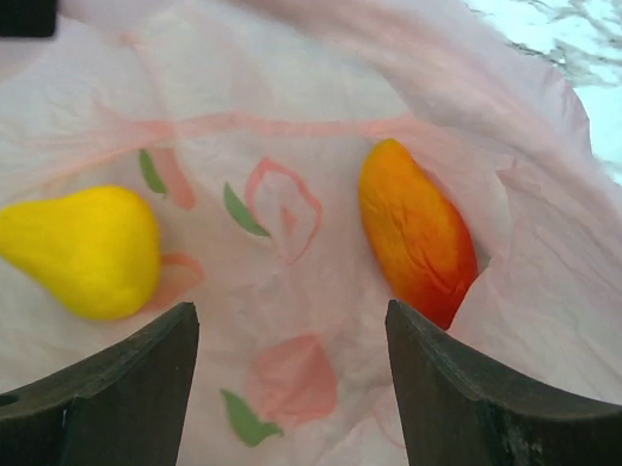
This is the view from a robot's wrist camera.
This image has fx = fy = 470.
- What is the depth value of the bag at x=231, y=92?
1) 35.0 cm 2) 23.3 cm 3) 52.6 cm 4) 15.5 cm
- 1)
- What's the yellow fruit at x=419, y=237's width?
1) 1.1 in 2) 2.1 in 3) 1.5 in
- 2)
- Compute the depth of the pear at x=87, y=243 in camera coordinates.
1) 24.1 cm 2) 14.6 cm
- 1)
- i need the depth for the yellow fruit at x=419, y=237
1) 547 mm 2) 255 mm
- 2)
